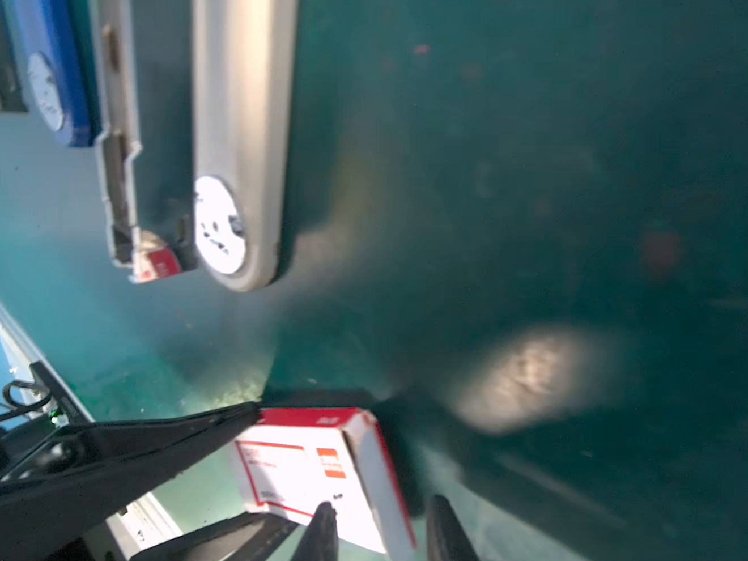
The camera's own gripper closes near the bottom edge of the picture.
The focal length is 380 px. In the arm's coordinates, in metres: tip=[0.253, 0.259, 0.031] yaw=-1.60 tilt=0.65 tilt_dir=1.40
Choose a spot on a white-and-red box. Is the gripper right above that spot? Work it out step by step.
White-and-red box: pixel (309, 458)
Where the gripper would land: (413, 467)
Gap right in the image ≈ -0.027 m
Gap up in the image ≈ -0.001 m
Image right, in the arm's axes = (cos(yaw), sin(yaw)) = (cos(-1.60), sin(-1.60)) = (-0.029, -1.000)
Image up, in the arm's axes = (-sin(yaw), cos(yaw)) = (1.000, -0.029)
Move = gap right · image right + gap up · image up = -0.027 · (-0.029, -1.000) + (-0.001) · (1.000, -0.029) = (0.000, 0.027) m
Goal = tip + move = (0.253, 0.259) + (0.000, 0.027) = (0.253, 0.286) m
Distance to move = √(0.000² + 0.027²) = 0.027 m
Lined up (within 0.02 m)? 0.027 ≥ 0.02, so no
